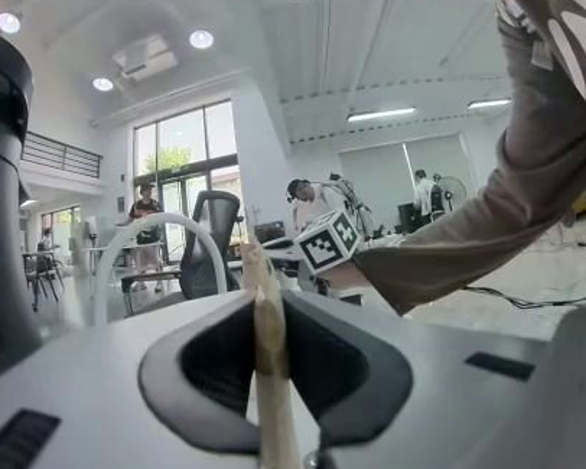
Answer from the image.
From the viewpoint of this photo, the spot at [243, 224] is 4.4 m away.
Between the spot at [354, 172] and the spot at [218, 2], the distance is 4.5 m.
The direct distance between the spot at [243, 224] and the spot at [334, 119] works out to 2.7 m.
